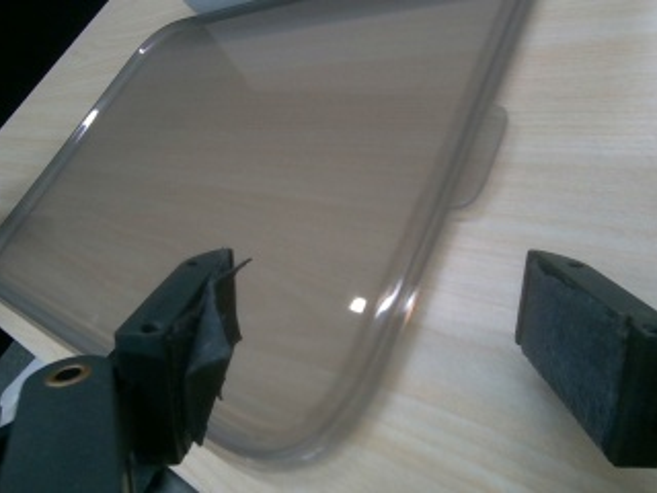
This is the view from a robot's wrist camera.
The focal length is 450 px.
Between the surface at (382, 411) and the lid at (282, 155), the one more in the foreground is the surface at (382, 411).
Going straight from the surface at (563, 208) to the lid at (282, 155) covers 12.5 centimeters.
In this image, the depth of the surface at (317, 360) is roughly 15.0 centimeters.
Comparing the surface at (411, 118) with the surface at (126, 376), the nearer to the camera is the surface at (126, 376).
